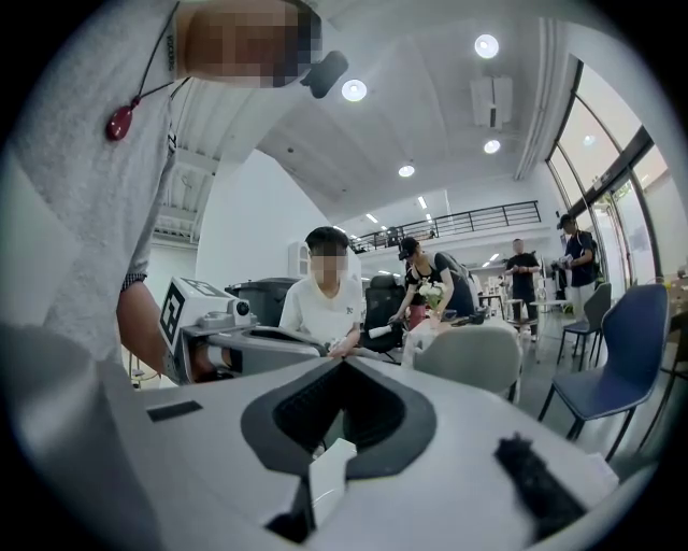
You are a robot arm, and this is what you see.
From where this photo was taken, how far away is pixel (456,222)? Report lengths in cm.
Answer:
Approximately 484.9 centimeters.
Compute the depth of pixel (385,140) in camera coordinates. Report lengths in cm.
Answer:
Approximately 393.5 centimeters.
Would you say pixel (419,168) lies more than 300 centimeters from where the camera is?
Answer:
yes
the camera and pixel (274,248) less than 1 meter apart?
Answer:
no
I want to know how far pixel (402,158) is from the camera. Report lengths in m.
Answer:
Its depth is about 4.533 meters.
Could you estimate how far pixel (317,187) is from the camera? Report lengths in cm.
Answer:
Roughly 598.1 centimeters.
